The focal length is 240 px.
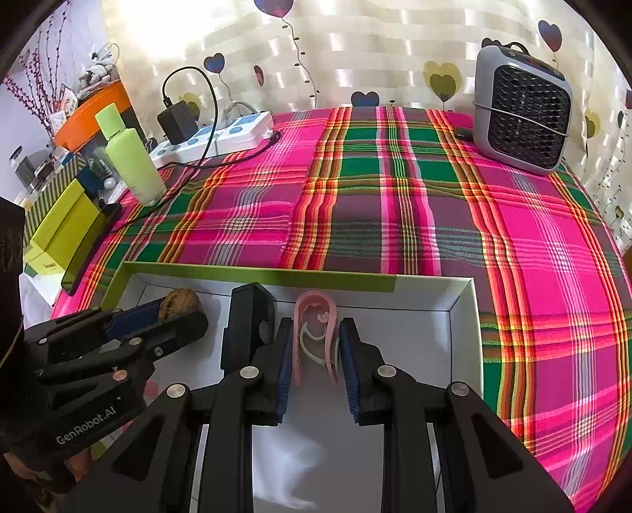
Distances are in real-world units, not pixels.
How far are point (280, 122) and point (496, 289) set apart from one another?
353 mm

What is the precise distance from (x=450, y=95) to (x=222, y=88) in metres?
0.419

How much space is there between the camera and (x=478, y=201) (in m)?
0.166

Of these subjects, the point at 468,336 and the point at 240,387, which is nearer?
the point at 240,387

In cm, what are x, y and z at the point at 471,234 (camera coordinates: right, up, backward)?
(11.4, 2.2, -14.9)

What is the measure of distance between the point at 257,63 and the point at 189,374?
1.484 ft

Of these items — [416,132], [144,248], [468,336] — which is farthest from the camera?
[416,132]

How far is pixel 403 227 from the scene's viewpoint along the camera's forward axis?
0.164 meters

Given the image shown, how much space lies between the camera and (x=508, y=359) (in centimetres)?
9.6

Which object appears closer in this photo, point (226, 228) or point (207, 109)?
point (226, 228)

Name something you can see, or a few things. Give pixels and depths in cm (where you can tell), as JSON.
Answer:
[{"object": "pink clip", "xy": [314, 336], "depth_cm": 12.1}, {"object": "orange box", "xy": [93, 113]}, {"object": "cream curtain", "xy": [356, 51]}]

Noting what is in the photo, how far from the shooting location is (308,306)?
126mm

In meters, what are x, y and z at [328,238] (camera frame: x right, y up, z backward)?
(0.010, 0.019, -0.171)

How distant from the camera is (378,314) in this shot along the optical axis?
0.428 feet

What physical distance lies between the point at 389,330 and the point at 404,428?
0.075m

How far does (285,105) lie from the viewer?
1.184 feet

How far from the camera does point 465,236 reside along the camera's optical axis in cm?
14.9

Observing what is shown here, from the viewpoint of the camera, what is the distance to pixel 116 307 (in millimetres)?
147
